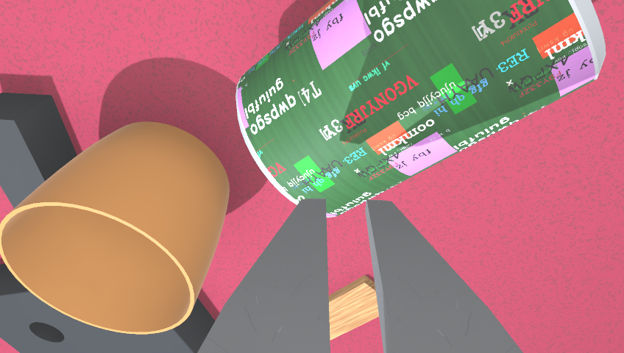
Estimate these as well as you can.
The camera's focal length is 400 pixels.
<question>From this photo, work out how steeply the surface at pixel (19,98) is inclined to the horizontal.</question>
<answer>90 degrees</answer>
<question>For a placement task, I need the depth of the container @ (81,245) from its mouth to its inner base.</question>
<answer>7.2 cm</answer>
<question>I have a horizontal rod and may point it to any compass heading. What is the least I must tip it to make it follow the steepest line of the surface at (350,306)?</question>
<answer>0 degrees</answer>
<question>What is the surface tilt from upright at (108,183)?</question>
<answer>1 degree</answer>
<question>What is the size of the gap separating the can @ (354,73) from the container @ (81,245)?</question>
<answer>5.6 cm</answer>
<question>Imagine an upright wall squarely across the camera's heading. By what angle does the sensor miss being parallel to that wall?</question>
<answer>53 degrees</answer>
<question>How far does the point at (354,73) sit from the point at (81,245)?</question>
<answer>19.6 cm</answer>
